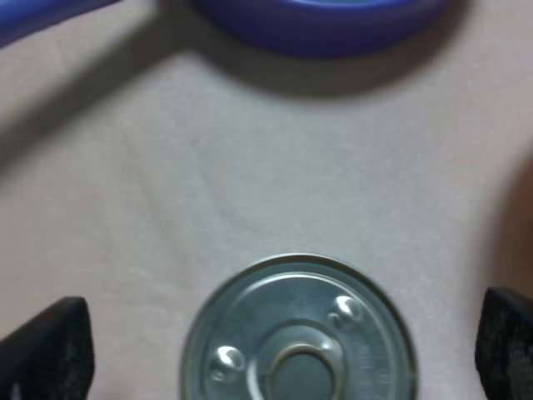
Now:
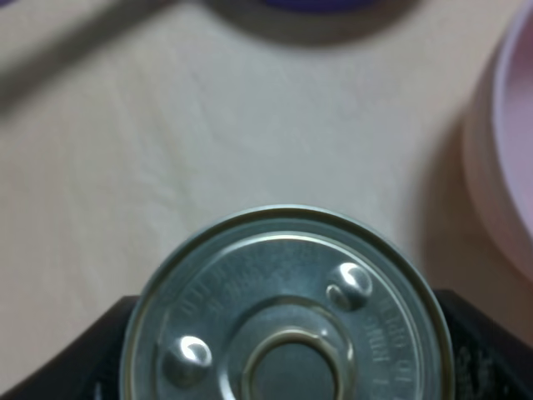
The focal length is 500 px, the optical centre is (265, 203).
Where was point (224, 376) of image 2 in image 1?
moved
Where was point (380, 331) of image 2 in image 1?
moved
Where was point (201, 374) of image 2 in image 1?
moved
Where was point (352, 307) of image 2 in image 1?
moved
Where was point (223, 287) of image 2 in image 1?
moved
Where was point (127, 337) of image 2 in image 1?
on the gripper
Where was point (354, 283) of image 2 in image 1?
moved
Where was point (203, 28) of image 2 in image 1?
[200, 84]
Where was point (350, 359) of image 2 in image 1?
moved
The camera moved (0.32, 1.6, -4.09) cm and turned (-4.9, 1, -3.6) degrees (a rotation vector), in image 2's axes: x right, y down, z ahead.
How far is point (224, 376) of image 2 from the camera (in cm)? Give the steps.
Same point in image 1: it moved, so can't triangulate
Estimated depth ≈ 8.9 cm
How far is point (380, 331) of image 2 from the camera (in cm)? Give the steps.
Same point in image 1: it moved, so can't triangulate
Estimated depth ≈ 9.3 cm
